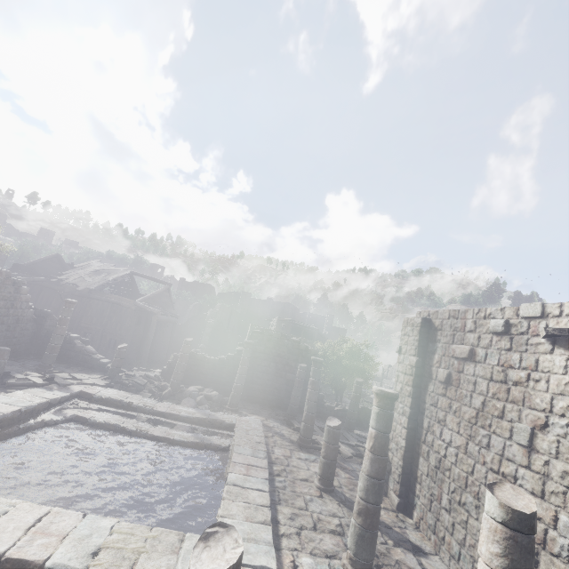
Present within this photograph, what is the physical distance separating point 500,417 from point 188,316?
5636cm

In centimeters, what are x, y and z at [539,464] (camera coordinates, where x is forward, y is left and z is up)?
(593, -531, -375)

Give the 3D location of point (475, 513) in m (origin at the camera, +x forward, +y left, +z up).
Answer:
(6.99, -4.69, -5.63)

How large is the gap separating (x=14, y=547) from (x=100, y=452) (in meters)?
4.90

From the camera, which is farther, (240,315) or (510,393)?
(240,315)

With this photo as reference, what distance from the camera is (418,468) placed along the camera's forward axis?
938 cm

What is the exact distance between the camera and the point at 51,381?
1258 centimetres

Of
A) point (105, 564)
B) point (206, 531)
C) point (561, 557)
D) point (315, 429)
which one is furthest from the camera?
point (315, 429)

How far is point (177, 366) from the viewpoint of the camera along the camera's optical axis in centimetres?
1602

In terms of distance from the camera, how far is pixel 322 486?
9523 mm

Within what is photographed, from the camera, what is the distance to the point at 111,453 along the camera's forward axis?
30.1 ft

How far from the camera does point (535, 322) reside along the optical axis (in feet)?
22.3

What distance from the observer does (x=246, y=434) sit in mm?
11898

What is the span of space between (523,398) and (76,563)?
925 cm

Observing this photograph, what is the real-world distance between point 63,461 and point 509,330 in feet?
41.9

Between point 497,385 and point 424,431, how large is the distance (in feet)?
10.6

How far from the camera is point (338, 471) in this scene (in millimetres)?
11289

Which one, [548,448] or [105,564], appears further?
[548,448]

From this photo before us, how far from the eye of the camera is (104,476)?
7.94 m

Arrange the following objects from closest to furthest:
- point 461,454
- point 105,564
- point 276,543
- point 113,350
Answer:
point 105,564 < point 276,543 < point 461,454 < point 113,350

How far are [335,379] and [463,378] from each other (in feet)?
79.5

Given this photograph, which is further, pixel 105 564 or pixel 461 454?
pixel 461 454

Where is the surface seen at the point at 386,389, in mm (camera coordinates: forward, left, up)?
(7008, -2507, -2595)
